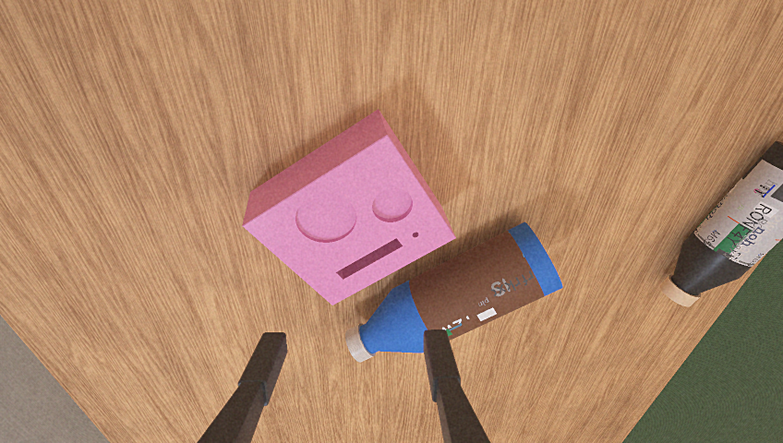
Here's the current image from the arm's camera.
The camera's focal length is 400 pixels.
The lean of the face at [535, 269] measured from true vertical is 55°.
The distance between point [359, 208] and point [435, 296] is 10.3 cm.
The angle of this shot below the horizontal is 52°.
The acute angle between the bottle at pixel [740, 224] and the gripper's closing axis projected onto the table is 73°.
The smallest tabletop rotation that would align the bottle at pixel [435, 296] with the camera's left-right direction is 29°.
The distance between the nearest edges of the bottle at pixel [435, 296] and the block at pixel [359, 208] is 3.6 cm.
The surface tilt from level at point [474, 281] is 59°.
